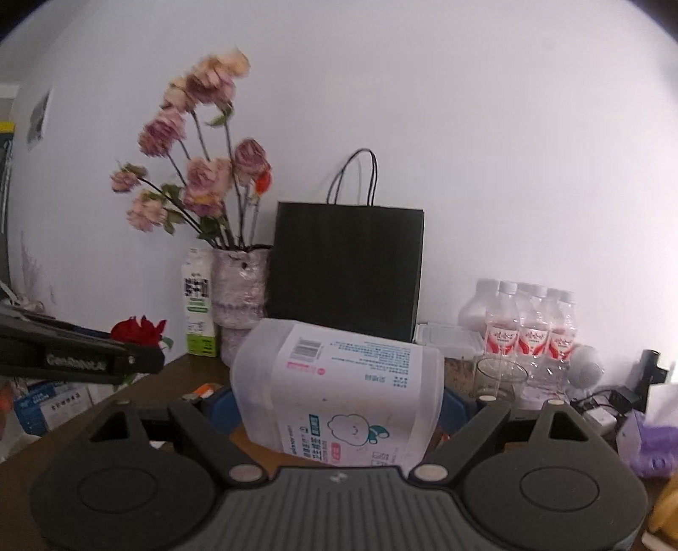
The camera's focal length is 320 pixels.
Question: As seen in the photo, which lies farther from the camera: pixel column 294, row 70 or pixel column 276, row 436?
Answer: Pixel column 294, row 70.

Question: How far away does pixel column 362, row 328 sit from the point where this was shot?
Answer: 50.0cm.

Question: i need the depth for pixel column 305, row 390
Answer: 10.7cm.

